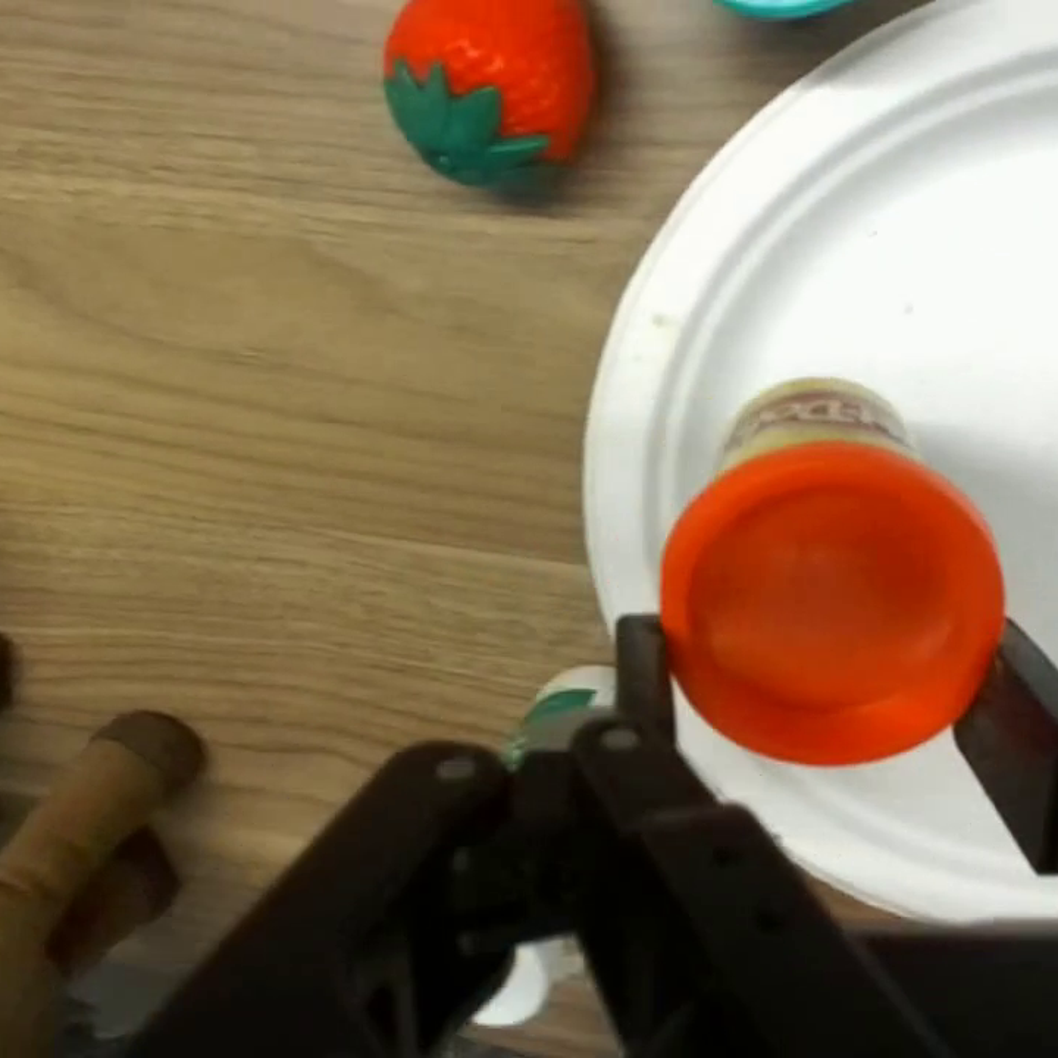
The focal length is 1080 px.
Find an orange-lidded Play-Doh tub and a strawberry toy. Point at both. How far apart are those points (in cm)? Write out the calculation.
Orange-lidded Play-Doh tub: pixel (830, 592), depth ≈ 15.4 cm
Strawberry toy: pixel (484, 56), depth ≈ 20.5 cm
Offset in the image plane ≈ 11.4 cm
Depth offset = 20.5 − 15.4 = 5.1 cm
Straight-line distance = √(offset in the image plane² + depth offset²) = √(11.4² + 5.1²) = 12.5 cm
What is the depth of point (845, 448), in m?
0.148
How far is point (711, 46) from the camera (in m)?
0.235
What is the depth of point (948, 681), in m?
0.154
